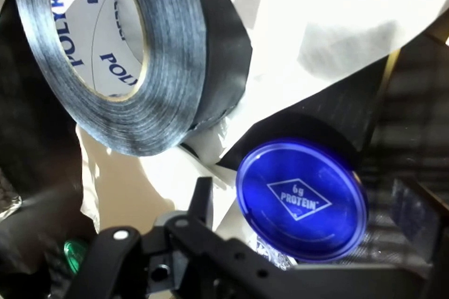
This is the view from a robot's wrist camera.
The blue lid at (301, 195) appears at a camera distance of 22.4 cm.
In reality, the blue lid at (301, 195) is 9.0 cm wide.
